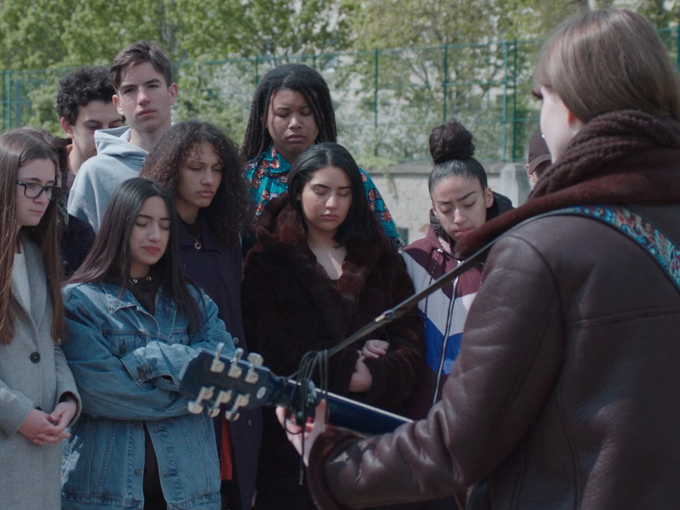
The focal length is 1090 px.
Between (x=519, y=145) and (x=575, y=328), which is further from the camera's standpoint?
(x=519, y=145)

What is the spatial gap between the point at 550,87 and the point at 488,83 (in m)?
14.6

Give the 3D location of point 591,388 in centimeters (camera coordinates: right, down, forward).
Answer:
(47, 25, 206)

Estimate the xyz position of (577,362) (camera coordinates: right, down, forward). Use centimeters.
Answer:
(44, 20, 206)

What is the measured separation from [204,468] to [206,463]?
0.02 meters

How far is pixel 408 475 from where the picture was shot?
2.22m

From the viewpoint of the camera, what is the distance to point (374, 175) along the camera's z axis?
17078 mm

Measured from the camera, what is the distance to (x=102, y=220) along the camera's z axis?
3.92 m

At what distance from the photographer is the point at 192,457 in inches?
148

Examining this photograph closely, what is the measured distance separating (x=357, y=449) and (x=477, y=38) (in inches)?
845

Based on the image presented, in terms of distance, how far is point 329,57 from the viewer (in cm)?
1780

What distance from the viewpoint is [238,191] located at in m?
4.37

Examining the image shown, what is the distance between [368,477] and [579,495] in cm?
44

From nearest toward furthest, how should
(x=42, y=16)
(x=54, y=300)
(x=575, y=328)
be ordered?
1. (x=575, y=328)
2. (x=54, y=300)
3. (x=42, y=16)

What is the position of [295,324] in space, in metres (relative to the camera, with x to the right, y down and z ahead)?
(-0.17, 0.27, 4.18)

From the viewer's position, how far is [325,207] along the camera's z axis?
4311 millimetres

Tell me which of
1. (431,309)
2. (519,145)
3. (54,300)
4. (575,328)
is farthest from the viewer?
(519,145)

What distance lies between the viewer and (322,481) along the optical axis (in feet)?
7.83

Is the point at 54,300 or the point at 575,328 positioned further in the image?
the point at 54,300

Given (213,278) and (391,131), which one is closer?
(213,278)

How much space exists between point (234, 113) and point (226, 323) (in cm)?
1461

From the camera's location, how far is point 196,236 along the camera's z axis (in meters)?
4.27

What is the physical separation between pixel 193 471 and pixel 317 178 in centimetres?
128
